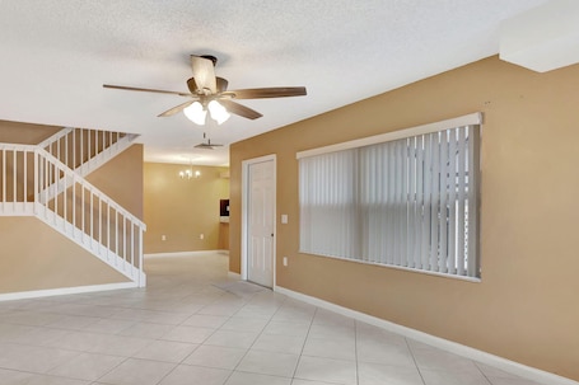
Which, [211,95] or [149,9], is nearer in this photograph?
[149,9]

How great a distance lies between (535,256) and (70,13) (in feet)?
11.9

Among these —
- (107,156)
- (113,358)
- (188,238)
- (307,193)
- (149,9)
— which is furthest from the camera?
(188,238)

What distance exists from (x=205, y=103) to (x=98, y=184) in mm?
4051

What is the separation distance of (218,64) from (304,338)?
2.68m

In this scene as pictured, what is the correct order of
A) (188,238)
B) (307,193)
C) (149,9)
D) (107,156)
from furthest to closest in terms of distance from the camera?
(188,238), (107,156), (307,193), (149,9)

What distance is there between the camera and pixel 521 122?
3.01m

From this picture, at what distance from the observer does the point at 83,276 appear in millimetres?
5034

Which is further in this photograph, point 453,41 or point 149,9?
point 453,41

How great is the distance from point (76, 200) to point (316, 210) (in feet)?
13.0

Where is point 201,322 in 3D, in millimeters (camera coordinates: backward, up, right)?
(-3888, -1455, -995)

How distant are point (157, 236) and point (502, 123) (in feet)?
26.7

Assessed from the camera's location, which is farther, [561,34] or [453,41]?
[453,41]

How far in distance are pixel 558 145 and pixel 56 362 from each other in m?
4.10

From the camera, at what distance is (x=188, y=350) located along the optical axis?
3.06m

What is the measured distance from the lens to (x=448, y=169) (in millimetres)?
3404

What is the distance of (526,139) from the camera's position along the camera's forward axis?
2.98 m

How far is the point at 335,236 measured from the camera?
4.56 meters

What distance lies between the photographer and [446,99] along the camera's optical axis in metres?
3.49

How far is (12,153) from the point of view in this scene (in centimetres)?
512

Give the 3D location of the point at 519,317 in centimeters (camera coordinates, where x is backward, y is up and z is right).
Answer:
(-295, -95, 171)

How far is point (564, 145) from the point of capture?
281 cm

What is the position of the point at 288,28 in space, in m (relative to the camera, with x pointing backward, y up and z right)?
(-2.59, 1.13, -0.03)
